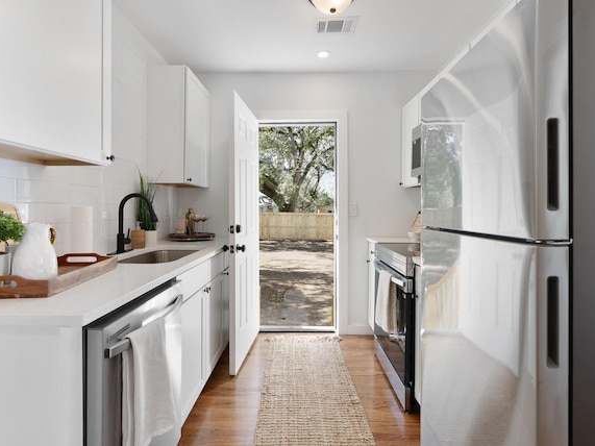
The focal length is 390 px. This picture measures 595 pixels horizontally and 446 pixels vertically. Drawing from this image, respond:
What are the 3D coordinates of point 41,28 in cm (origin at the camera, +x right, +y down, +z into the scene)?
(-85, -65, 130)

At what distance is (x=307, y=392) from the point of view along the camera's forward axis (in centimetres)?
252

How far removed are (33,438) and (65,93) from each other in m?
1.14

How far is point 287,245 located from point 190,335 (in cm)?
363

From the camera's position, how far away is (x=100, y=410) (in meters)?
1.07

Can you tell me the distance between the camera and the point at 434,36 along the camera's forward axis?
116 inches

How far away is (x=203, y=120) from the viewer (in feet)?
11.3

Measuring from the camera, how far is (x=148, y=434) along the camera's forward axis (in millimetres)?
1257

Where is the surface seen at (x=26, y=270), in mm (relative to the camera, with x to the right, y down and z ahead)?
(-842, 147, 1211)

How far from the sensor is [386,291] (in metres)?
2.63

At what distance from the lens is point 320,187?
543cm

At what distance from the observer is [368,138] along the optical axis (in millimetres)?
3670

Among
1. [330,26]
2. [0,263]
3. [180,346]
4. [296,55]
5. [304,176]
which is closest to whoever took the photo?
[0,263]

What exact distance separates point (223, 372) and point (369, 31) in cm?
266

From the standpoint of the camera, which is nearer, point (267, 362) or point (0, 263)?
point (0, 263)

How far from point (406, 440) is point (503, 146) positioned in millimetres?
1665

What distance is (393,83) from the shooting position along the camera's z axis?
12.0 feet

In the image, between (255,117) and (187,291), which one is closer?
(187,291)

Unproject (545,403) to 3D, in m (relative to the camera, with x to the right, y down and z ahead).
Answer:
(0.54, 0.40, 0.88)

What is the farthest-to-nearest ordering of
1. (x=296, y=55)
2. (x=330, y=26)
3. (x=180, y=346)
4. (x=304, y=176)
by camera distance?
(x=304, y=176), (x=296, y=55), (x=330, y=26), (x=180, y=346)

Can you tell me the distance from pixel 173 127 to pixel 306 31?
121 centimetres

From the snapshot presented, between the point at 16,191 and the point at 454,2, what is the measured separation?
8.57 feet

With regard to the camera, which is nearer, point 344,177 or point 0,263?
point 0,263
